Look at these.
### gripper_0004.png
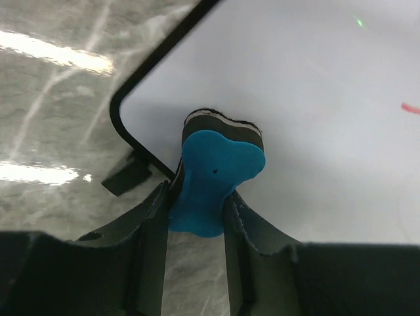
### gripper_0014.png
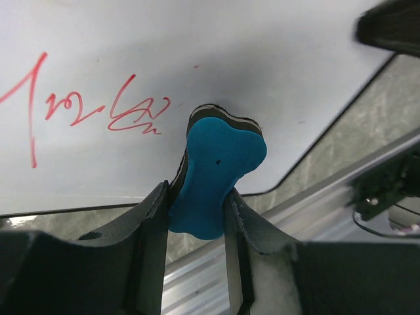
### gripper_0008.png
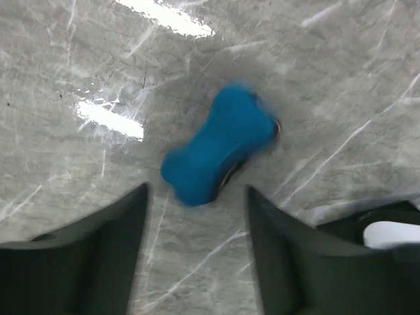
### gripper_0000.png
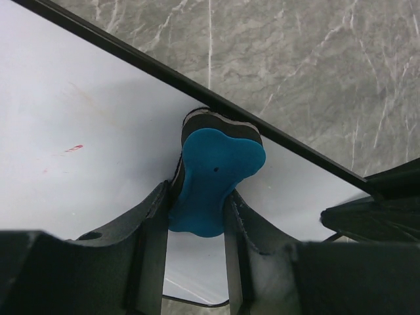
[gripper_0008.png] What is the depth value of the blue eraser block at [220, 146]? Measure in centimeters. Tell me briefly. Close to 15cm.
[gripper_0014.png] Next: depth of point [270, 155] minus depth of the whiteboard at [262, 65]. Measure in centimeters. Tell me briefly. Roughly 8cm farther from the camera.
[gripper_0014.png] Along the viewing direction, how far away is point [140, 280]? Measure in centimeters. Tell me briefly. About 8cm.
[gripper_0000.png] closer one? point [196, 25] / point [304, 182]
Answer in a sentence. The closer one is point [304, 182].
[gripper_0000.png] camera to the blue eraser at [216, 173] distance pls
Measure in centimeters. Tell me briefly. 12cm, roughly.
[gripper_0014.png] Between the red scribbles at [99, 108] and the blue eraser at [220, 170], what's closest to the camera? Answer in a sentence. The blue eraser sits closer.
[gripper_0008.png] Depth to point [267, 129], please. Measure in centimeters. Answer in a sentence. It's about 15cm away.
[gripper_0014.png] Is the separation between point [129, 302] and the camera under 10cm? yes
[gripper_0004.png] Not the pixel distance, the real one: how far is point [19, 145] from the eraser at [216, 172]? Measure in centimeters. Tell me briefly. approx 11cm
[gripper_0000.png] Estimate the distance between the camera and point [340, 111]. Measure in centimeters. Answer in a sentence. Its depth is about 36cm.
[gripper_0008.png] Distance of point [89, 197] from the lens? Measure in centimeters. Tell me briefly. Looks like 18cm.
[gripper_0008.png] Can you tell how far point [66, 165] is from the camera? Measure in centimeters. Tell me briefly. Around 17cm.
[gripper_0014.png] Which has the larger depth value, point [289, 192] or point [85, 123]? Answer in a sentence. My answer is point [289, 192].
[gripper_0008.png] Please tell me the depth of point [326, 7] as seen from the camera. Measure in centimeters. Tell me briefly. Looks like 15cm.
